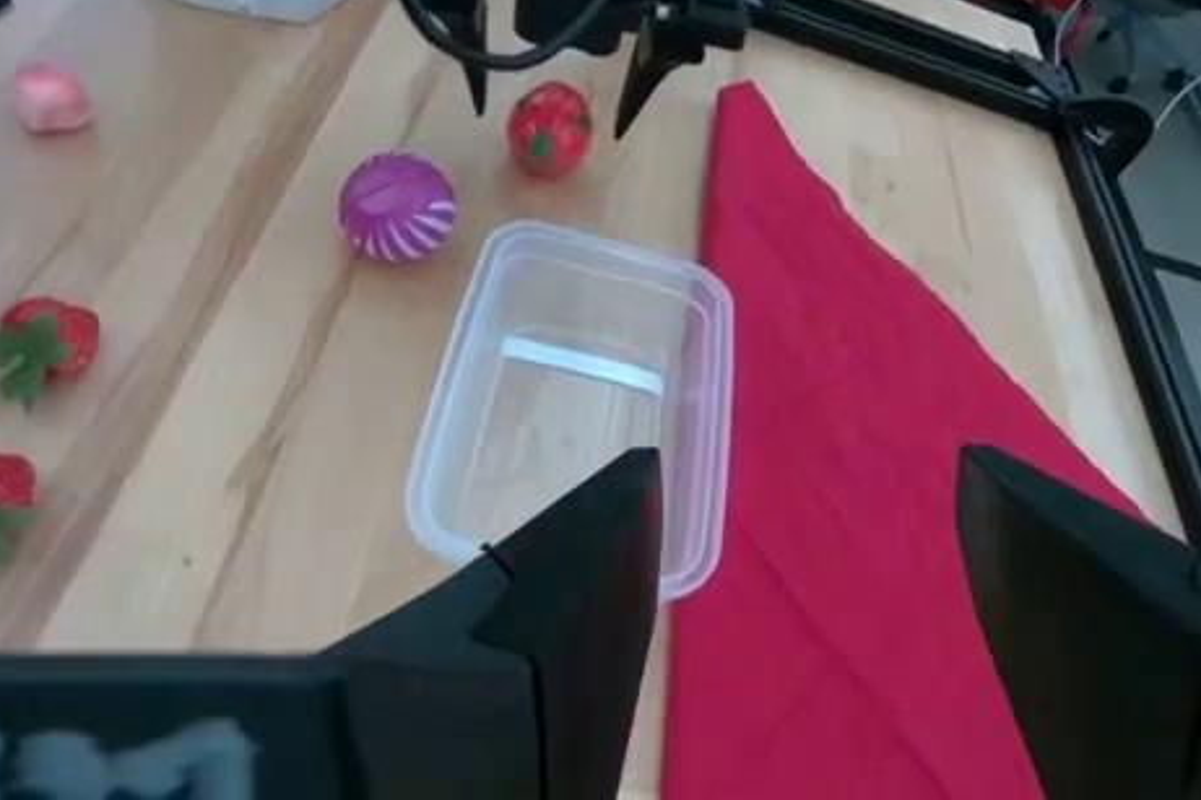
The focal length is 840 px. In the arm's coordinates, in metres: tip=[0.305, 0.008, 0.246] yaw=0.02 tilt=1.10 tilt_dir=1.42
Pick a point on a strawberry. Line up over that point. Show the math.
Strawberry: pixel (37, 346)
Where the gripper would land: below the image
Offset right in the image ≈ -0.210 m
Offset up in the image ≈ 0.143 m
Image right, in the arm's axes = (cos(yaw), sin(yaw)) = (cos(0.02), sin(0.02)) = (1.000, 0.020)
Image up, in the arm's axes = (-sin(yaw), cos(yaw)) = (-0.020, 1.000)
Move = offset right * image right + offset up * image up = -0.210 * (1.000, 0.020) + 0.143 * (-0.020, 1.000) = (-0.213, 0.139) m
Target = tip + move = (0.305, 0.008) + (-0.213, 0.139) = (0.092, 0.147) m
Length of the move = sqrt((-0.213)^2 + 0.139^2) = 0.254 m
Lined up before the move (within 0.02 m)? 0.254 >= 0.02, so no
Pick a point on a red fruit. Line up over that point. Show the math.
Red fruit: pixel (552, 125)
Where the gripper would land: below the image
Offset right in the image ≈ -0.045 m
Offset up in the image ≈ 0.335 m
Image right, in the arm's axes = (cos(yaw), sin(yaw)) = (cos(0.02), sin(0.02)) = (1.000, 0.020)
Image up, in the arm's axes = (-sin(yaw), cos(yaw)) = (-0.020, 1.000)
Move = offset right * image right + offset up * image up = -0.045 * (1.000, 0.020) + 0.335 * (-0.020, 1.000) = (-0.052, 0.334) m
Target = tip + move = (0.305, 0.008) + (-0.052, 0.334) = (0.253, 0.342) m
Length of the move = sqrt((-0.052)^2 + 0.334^2) = 0.338 m
Lined up before the move (within 0.02 m)? 0.338 >= 0.02, so no
